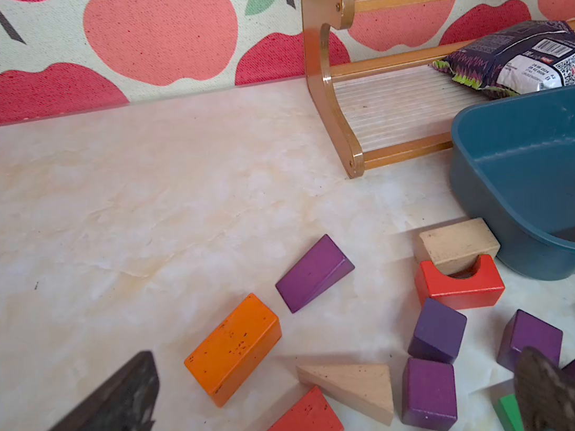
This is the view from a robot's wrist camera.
**Question:** Suppose each object is pasted where the other one was. Is the plain wood block located at (x=357, y=385) now to the right or left of the orange block located at (x=227, y=357)?
**Answer:** Left.

**Question:** Which way would a fan aimed from the orange block located at (x=227, y=357) at the plain wood block located at (x=357, y=385) push the air, right or left as seen by the camera?
**Answer:** Right.

